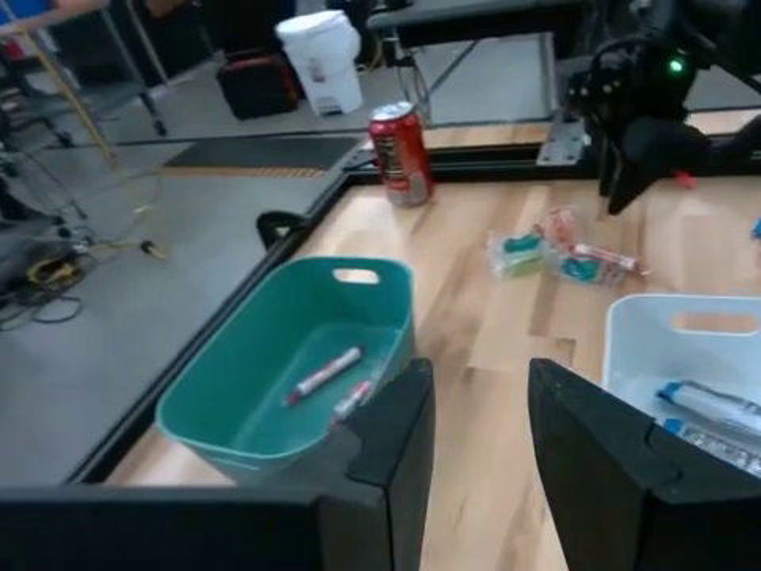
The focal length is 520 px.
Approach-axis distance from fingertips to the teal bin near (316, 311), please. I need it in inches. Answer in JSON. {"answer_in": 14.7}
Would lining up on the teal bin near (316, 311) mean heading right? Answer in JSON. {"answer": false}
